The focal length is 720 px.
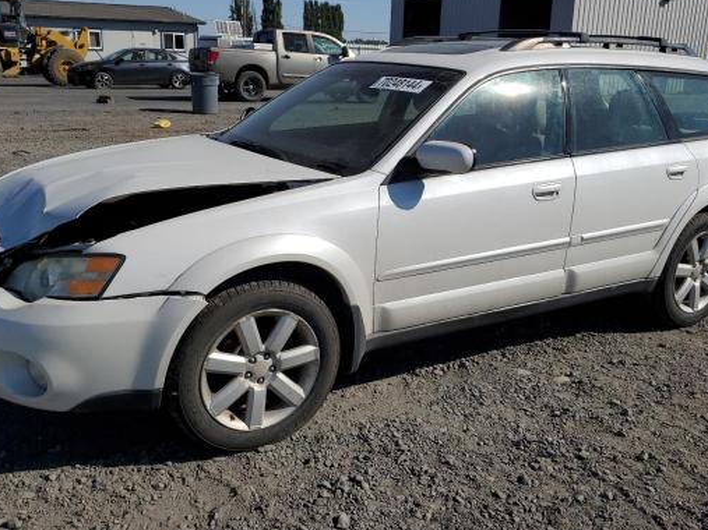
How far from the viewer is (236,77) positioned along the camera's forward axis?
18521 mm

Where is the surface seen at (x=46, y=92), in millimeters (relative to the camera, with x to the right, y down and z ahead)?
(-9363, -5260, 21913)

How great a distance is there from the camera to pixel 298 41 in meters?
19.5

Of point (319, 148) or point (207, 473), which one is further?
point (319, 148)

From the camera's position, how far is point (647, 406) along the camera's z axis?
11.4ft

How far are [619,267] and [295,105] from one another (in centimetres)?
202

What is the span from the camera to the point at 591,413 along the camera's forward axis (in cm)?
337

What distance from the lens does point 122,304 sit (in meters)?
2.54

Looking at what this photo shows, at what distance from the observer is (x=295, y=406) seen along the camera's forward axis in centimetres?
299

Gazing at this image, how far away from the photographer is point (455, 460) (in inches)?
116

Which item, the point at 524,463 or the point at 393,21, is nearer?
the point at 524,463

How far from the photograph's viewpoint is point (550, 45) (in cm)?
400

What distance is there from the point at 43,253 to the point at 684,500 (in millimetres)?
2565

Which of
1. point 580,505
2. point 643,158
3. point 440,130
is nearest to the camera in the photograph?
point 580,505

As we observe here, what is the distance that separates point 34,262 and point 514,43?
2624 millimetres

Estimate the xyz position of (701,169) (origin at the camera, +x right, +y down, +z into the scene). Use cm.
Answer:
(201, -55, 412)

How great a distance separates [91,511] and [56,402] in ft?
1.33

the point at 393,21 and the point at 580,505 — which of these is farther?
the point at 393,21

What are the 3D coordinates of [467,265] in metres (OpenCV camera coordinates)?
(0.52, 0.00, 3.33)

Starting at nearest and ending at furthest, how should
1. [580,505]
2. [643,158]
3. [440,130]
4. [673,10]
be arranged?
[580,505] → [440,130] → [643,158] → [673,10]

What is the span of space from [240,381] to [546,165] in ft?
6.03

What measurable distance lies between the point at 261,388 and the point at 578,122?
215cm

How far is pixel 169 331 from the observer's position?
260 centimetres
